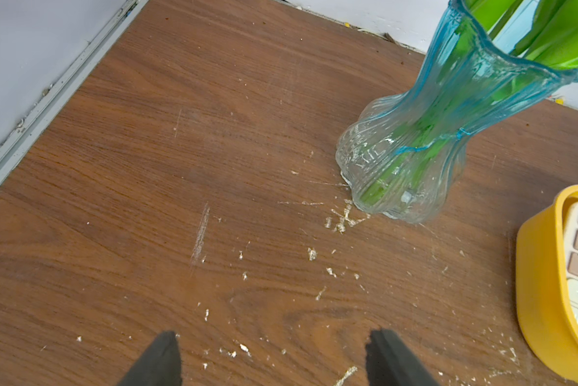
- After flipping this image so top swaps with bottom, is the vase on the right or left?
- right
- To blur out the vase for privacy, which half of the image can stay sharp, left or right?
- left
